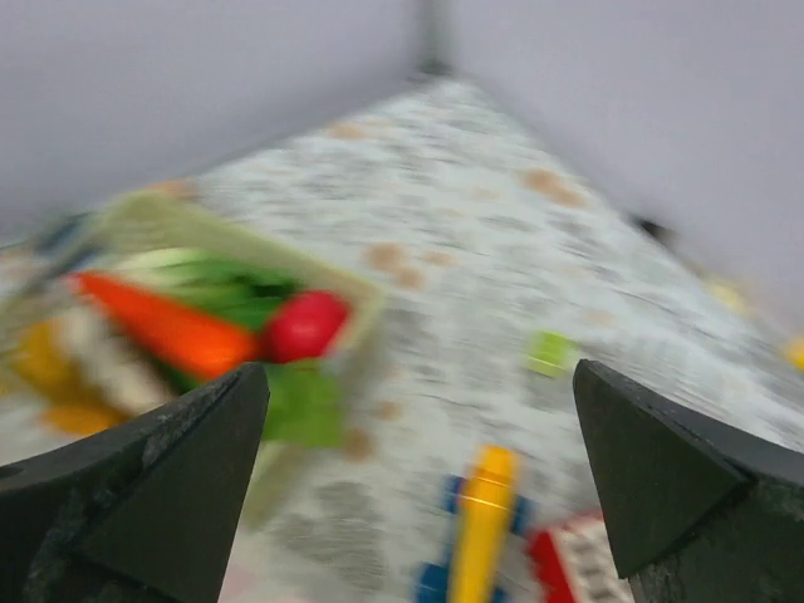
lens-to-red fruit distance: 16.7 inches
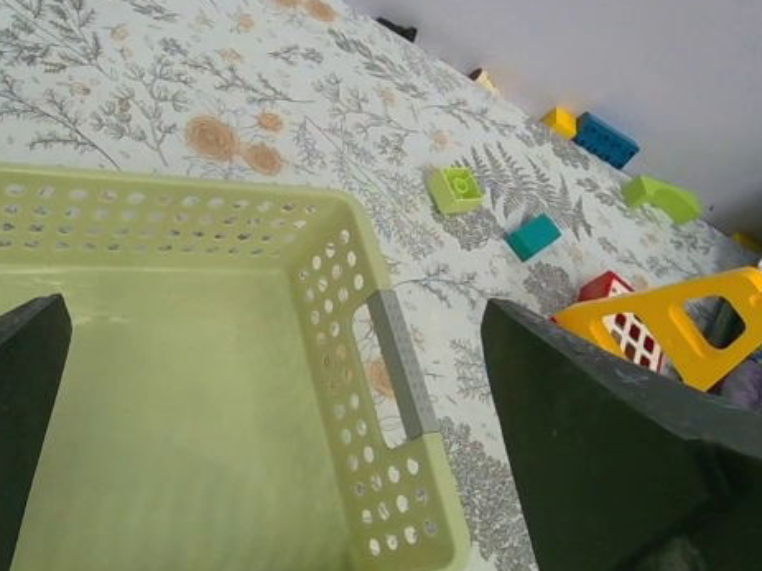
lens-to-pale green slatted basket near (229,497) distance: 14.7 inches
